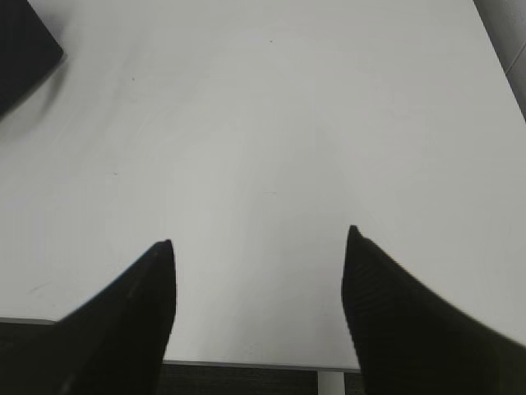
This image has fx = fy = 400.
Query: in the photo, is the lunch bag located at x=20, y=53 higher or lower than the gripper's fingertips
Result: higher
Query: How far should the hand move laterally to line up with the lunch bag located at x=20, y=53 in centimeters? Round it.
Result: left: 25 centimeters
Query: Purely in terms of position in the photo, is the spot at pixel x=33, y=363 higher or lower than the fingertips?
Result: lower
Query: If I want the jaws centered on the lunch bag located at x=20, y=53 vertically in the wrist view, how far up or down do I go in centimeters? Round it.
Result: up: 2 centimeters
